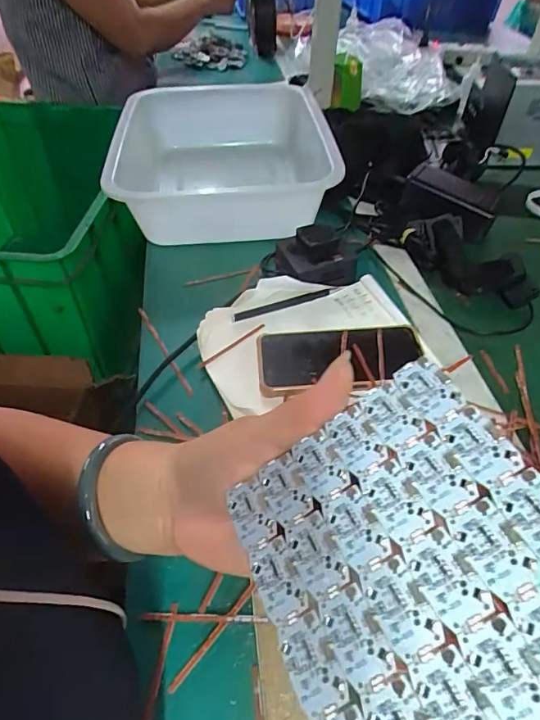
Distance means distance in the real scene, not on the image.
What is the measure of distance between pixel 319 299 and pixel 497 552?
1.356ft

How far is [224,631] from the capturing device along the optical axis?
12.35 inches

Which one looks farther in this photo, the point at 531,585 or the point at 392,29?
the point at 392,29

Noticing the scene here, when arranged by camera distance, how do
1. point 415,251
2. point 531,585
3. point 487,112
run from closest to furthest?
point 531,585 → point 415,251 → point 487,112

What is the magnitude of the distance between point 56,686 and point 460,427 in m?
0.42

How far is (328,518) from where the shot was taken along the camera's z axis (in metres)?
0.18

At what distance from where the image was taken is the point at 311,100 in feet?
2.77

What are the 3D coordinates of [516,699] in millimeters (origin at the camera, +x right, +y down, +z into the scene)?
(68, 94, 130)

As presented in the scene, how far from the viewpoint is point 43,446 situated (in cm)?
29.2

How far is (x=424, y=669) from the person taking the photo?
0.14 m

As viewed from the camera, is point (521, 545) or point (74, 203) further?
point (74, 203)

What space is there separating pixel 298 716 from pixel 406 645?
175 mm

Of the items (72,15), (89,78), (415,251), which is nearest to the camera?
(415,251)

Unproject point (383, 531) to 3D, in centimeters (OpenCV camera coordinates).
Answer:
(4.1, 6.2, 16.9)

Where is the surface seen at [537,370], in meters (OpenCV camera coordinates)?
(0.459, 0.018, 0.806)

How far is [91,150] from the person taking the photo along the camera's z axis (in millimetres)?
1104

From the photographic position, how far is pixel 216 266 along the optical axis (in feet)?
2.20

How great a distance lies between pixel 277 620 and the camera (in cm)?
17.1

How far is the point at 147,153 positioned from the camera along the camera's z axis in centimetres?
85.4

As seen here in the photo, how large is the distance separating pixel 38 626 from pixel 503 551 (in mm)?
417

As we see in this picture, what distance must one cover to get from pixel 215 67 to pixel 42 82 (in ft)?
1.80

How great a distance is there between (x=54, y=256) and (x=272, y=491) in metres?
0.61
